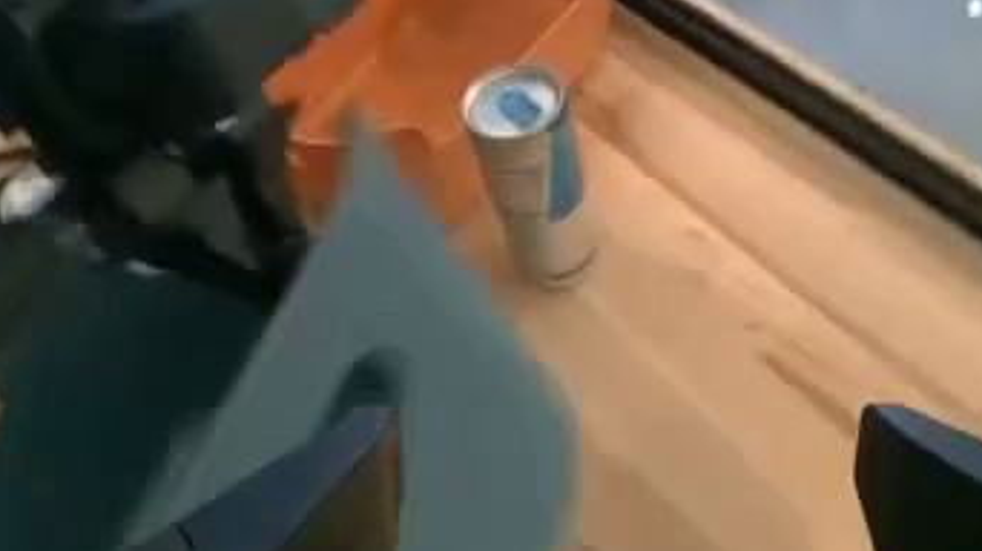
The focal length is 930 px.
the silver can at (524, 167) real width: 50 mm
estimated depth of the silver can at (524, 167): 472 mm
